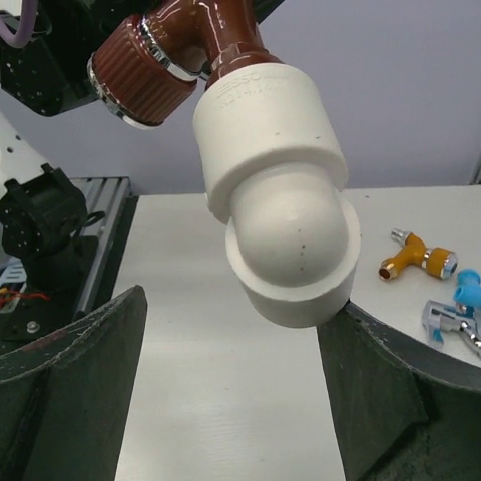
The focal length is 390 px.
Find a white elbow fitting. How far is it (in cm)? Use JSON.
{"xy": [276, 174], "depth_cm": 9.2}
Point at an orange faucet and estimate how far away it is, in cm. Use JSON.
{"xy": [438, 261], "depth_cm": 51.4}
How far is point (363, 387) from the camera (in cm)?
9.4
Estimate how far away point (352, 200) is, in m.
0.70
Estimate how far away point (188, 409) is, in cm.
37.5
